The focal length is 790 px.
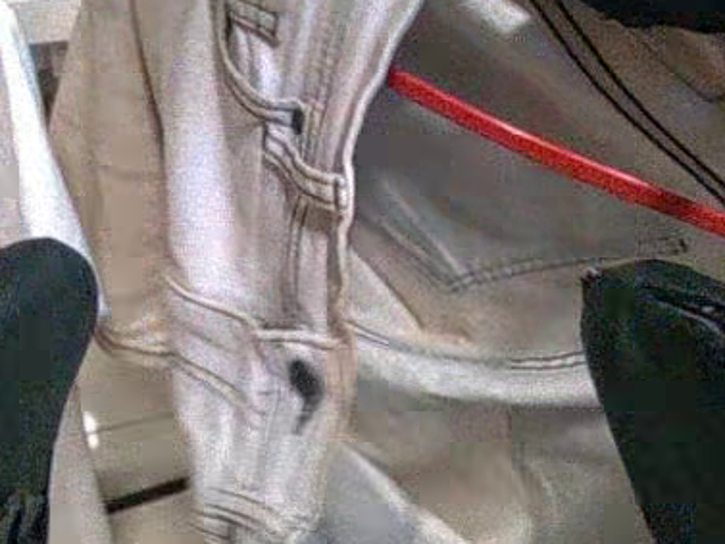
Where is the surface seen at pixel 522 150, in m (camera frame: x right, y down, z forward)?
(0.056, -0.043, 0.285)

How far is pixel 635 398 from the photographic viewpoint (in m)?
0.094

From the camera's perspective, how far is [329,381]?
308 millimetres

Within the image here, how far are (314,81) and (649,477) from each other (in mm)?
208

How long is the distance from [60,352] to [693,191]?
0.252m

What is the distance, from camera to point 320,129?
27.6cm

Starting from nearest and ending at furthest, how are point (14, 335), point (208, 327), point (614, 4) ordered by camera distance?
point (14, 335), point (614, 4), point (208, 327)

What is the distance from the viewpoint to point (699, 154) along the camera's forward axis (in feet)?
0.921

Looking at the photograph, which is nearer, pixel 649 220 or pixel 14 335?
pixel 14 335

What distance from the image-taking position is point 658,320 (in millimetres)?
89

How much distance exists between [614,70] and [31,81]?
289 mm

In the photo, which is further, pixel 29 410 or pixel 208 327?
pixel 208 327

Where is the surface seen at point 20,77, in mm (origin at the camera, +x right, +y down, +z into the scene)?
(-179, -101, 387)

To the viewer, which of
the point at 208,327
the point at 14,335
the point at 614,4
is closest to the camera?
the point at 14,335

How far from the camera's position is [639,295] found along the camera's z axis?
3.66 inches

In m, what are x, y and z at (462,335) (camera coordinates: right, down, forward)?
(0.039, 0.026, 0.324)

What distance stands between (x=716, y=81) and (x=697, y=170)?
3.1 cm

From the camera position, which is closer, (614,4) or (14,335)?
(14,335)

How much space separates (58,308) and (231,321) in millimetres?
243

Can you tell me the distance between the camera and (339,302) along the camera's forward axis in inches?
11.51

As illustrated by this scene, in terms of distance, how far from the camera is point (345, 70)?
264mm

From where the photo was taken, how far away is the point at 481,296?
319 millimetres

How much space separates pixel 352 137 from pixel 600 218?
9.8cm
